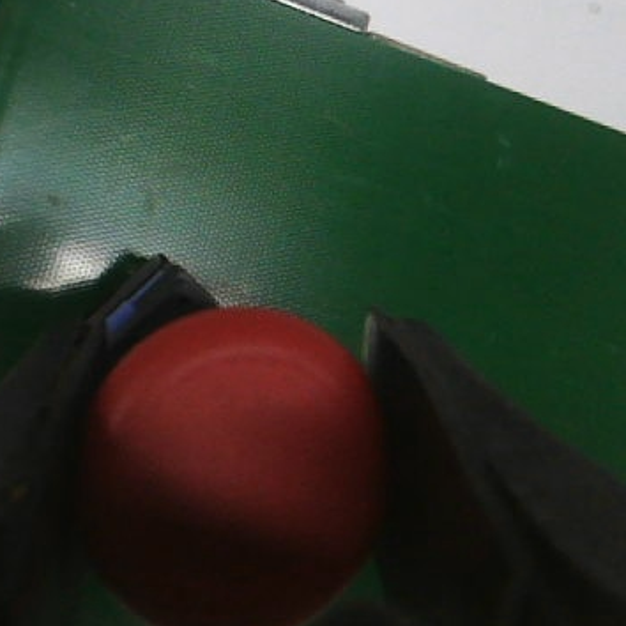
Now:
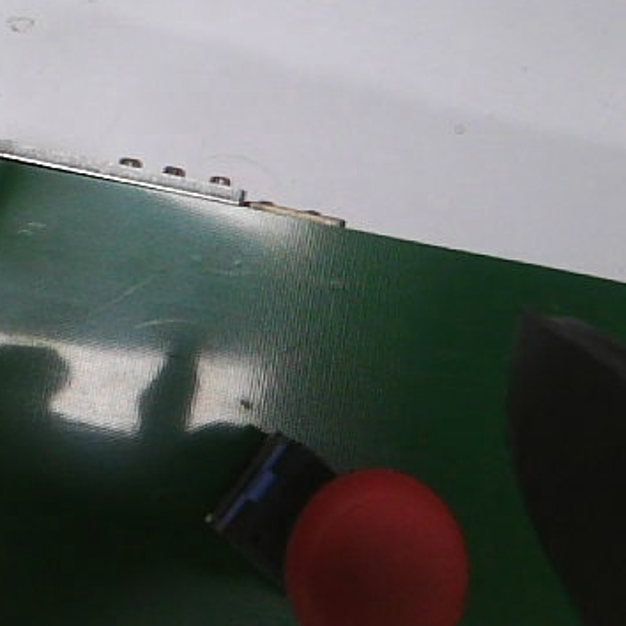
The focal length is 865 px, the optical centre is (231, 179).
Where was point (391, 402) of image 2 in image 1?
[514, 311]
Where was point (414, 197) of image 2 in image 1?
[531, 80]
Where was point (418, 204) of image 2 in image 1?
[534, 89]
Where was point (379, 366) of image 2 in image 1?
[505, 265]
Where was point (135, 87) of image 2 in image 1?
out of view
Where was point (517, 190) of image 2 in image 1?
out of view
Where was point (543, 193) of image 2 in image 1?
out of view
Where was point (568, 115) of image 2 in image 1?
out of view
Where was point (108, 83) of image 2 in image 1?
out of view
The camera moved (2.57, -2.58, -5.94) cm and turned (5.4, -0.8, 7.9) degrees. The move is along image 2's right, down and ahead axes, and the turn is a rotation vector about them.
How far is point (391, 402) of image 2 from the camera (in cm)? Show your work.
Same point in image 1: (514, 311)
Lens distortion: small
Without the rotation = (514, 311) rotated by (-5.4, 0.8, -7.9) degrees = (554, 354)
Parallax in x = 554 - 391 = 163 px
Pixels from centre = 554 - 231 = 323 px
Depth = (focal length × move right - pixels from centre × move ahead) / parallax = (865 × 2.57 - 323 × (-5.94)) / 163 = (2223.05 - (-1918.62)) / 163 = 4141.67 / 163 = 25.4 cm
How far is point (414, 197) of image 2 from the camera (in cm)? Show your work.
Same point in image 1: (531, 80)
Lens distortion: small
Without the rotation = (531, 80) rotated by (-5.4, 0.8, -7.9) degrees = (531, 121)
Parallax in x = 531 - 414 = 117 px
Pixels from centre = 531 - 231 = 300 px
Depth = (focal length × move right - pixels from centre × move ahead) / parallax = (865 × 2.57 - 300 × (-5.94)) / 117 = (2223.05 - (-1782)) / 117 = 4005.05 / 117 = 34.2 cm
